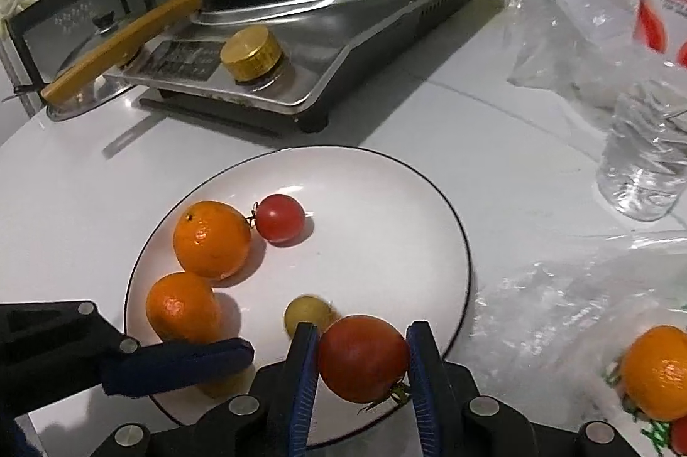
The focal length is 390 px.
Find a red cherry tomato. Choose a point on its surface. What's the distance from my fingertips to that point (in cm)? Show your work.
Where the fingertips would meet: at (364, 337), depth ~ 12.9 cm
Red cherry tomato: at (278, 215), depth ~ 20.6 cm
Ahead = object depth - fingertip depth = 20.6 - 12.9 = 7.7 cm
Right of the fingertips ~ -4.6 cm
Down from the fingertips ~ -4.5 cm
Total distance = sqrt(ahead**2 + right**2 + down**2) = sqrt(7.7**2 + (-4.6)**2 + (-4.5)**2) = 10.0 cm
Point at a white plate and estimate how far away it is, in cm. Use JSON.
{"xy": [386, 249], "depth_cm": 20.6}
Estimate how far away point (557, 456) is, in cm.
6.4
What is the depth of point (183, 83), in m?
0.271
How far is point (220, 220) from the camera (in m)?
0.190
